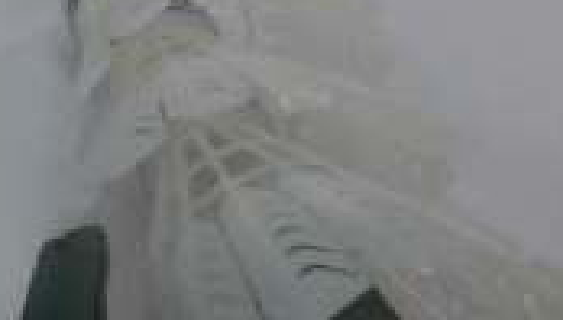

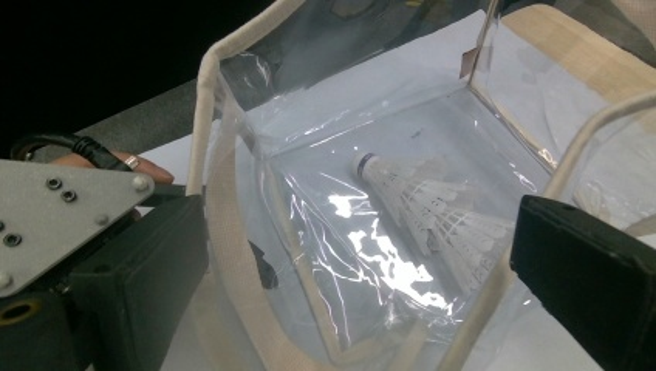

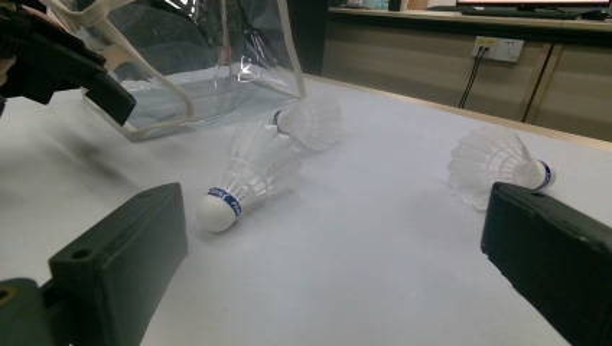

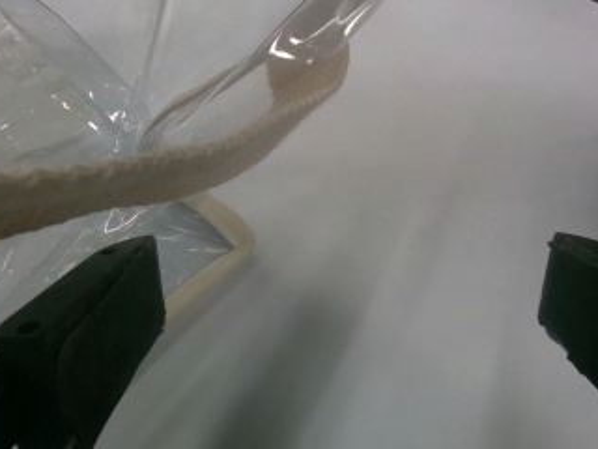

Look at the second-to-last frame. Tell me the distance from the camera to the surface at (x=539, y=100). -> approximately 1254 millimeters
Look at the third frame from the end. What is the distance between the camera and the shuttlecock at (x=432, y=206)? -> approximately 297 millimeters
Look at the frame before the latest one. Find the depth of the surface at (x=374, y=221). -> approximately 223 millimeters
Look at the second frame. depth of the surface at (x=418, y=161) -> approximately 321 millimeters
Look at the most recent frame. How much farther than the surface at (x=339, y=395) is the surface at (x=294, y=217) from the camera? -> approximately 51 millimeters
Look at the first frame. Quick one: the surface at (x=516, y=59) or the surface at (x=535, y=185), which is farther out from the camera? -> the surface at (x=516, y=59)
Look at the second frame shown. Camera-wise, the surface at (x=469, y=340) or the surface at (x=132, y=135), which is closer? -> the surface at (x=469, y=340)
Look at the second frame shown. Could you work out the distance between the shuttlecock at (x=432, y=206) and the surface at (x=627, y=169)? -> approximately 174 millimeters
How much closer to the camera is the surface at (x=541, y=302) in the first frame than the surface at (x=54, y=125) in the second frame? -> 1107 millimeters
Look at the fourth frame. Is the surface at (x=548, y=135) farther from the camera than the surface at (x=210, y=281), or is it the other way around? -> the surface at (x=548, y=135)
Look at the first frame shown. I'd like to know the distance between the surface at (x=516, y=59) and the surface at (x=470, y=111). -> approximately 24 millimeters
